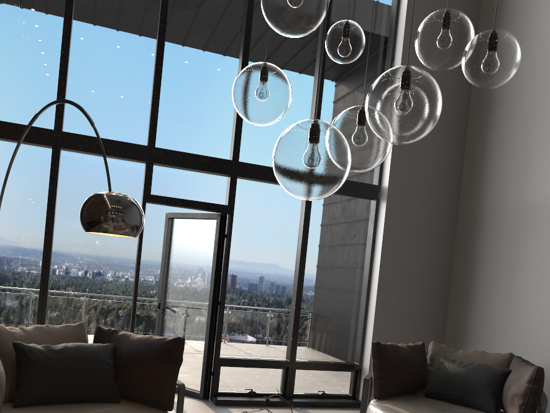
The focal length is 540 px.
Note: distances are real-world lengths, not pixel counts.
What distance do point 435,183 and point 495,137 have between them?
2.53ft

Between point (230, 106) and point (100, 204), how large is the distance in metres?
3.41

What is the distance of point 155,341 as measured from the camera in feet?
12.0

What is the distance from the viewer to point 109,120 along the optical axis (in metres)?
5.50

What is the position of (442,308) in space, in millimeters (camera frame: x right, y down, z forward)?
(1954, 1179, 6244)

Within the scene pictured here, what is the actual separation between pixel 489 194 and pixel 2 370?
4.99 meters

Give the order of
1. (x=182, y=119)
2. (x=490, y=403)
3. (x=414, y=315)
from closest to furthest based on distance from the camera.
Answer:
(x=490, y=403)
(x=182, y=119)
(x=414, y=315)

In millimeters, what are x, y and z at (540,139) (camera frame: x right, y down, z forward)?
(2571, -634, 5414)

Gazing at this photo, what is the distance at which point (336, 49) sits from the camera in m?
2.33

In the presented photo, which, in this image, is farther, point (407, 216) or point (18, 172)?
point (407, 216)

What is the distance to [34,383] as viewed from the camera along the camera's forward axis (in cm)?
325

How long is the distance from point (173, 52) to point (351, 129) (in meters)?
4.21

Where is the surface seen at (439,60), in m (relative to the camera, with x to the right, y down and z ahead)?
(0.62, -0.54, 2.16)

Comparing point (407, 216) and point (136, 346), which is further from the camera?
point (407, 216)

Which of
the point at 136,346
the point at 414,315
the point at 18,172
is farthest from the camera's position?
the point at 414,315

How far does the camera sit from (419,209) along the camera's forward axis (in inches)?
246

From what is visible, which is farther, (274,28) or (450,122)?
(450,122)

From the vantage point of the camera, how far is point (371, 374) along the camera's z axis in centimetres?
475

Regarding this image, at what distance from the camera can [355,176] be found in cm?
632

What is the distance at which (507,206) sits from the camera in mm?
5666

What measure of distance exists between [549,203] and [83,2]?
4.79 m

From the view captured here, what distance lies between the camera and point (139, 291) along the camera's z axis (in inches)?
864

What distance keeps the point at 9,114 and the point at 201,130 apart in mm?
1782
